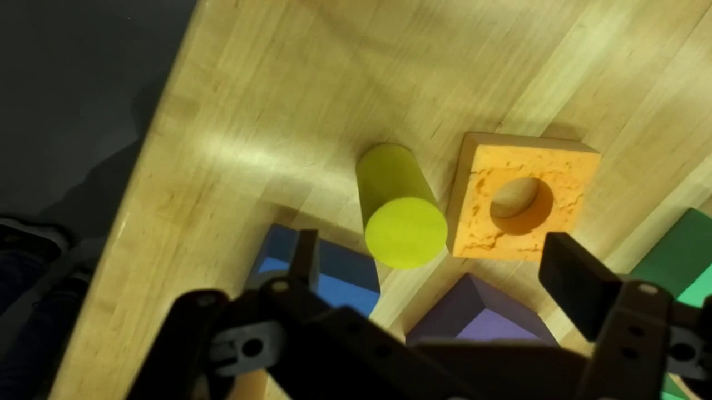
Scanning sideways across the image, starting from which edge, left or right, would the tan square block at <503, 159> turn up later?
left
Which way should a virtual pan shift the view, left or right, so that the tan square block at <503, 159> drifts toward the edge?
left
